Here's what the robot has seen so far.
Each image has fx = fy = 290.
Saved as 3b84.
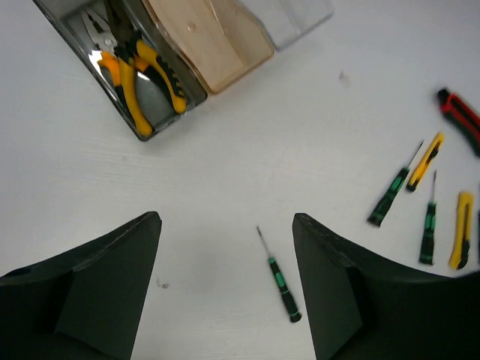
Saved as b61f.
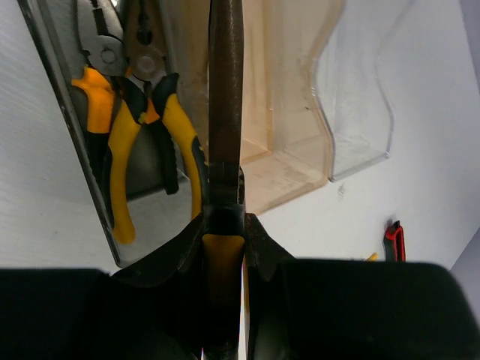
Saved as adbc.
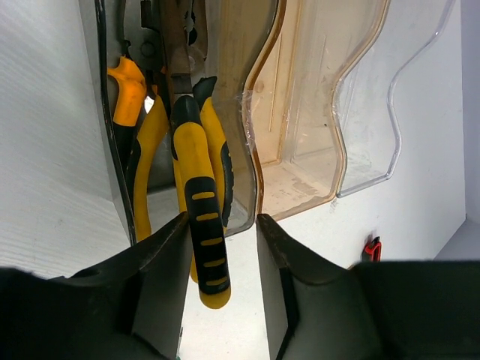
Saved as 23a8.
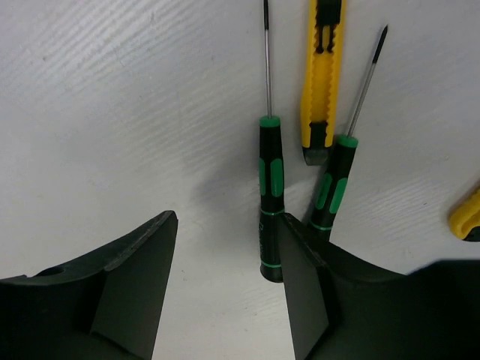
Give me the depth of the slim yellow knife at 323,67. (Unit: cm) Approx. 12.5 cm
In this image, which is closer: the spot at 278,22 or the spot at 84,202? The spot at 278,22
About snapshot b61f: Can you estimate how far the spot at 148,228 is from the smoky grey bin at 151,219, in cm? Approx. 0.8 cm
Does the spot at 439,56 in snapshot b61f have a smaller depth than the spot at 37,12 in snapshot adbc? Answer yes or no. No
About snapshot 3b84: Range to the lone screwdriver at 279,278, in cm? Approx. 38.9 cm
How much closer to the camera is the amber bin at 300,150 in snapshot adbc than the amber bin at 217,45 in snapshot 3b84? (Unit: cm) 7.9 cm
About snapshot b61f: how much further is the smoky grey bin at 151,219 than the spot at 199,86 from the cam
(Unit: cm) Approx. 6.0 cm
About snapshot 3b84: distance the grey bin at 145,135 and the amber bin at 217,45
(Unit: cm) Approx. 13.9 cm
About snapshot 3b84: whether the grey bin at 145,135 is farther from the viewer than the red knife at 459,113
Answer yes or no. No
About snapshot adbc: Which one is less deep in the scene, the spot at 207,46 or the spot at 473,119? The spot at 207,46
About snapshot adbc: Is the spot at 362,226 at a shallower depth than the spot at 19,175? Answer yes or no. No
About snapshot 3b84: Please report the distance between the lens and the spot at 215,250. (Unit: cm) Approx. 37.3 cm
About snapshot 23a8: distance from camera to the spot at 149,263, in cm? Approx. 10.8 cm
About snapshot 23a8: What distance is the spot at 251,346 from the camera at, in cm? Approx. 23.4 cm
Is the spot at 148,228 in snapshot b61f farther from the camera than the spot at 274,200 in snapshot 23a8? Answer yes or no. Yes
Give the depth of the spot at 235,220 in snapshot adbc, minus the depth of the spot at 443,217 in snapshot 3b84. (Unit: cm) -26.8 cm
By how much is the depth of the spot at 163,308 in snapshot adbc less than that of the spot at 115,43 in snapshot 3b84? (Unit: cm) 21.3 cm
